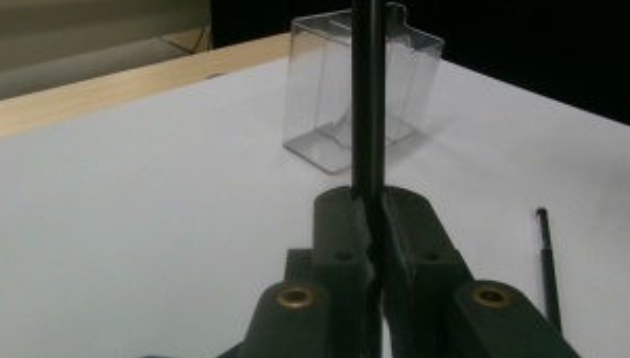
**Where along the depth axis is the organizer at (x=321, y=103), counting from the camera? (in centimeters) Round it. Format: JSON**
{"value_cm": 33}

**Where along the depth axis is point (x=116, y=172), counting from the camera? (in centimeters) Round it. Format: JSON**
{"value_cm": 32}

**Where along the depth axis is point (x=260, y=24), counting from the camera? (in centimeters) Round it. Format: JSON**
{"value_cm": 130}

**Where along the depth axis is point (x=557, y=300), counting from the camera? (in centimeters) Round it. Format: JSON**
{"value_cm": 26}

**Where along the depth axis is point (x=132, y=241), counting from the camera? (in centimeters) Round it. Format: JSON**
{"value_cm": 27}

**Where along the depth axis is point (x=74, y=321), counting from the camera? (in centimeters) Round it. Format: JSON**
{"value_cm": 22}

